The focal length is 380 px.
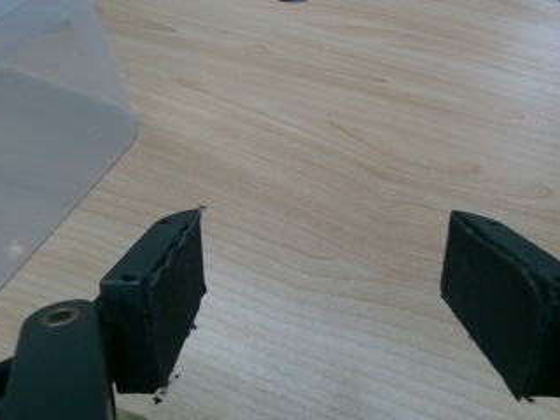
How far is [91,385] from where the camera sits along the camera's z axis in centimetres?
5.1

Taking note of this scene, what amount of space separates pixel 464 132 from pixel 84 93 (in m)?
0.231

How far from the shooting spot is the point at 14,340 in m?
0.175

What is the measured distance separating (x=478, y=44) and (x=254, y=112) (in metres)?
0.199

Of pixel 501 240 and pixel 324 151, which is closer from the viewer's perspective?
pixel 501 240

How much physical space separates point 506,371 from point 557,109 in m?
0.265

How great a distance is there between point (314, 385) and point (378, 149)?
0.482 feet

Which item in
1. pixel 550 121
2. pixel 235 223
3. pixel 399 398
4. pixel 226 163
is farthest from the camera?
pixel 550 121

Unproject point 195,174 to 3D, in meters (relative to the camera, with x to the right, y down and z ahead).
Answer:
(-0.051, -0.022, 0.230)

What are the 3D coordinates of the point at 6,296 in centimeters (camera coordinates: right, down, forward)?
(-13.3, 4.2, 18.7)

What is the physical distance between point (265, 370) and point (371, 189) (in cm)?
11.7

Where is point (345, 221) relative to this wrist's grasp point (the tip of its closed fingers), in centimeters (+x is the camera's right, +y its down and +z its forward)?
(2.5, 0.0, 10.0)

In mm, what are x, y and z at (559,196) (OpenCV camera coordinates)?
(167, -8, 222)

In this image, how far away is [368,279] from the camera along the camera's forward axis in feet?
0.632

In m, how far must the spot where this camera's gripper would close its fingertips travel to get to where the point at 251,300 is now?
0.087

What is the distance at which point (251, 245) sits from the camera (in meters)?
0.203

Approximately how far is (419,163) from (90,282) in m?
0.198

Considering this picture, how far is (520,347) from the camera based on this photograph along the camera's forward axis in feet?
0.232

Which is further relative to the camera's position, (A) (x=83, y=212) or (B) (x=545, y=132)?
(B) (x=545, y=132)

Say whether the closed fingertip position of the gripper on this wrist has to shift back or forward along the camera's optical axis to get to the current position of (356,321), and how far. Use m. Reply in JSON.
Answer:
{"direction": "forward", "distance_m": 0.069}

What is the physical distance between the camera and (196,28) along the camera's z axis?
1.035 feet

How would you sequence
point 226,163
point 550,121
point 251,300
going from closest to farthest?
point 251,300
point 226,163
point 550,121

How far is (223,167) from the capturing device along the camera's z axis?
233mm

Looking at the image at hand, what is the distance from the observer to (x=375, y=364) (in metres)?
0.170

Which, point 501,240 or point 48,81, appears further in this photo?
point 48,81

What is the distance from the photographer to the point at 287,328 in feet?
0.587

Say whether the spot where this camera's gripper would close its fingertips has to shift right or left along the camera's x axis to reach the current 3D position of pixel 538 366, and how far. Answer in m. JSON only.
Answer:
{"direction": "right", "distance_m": 0.035}
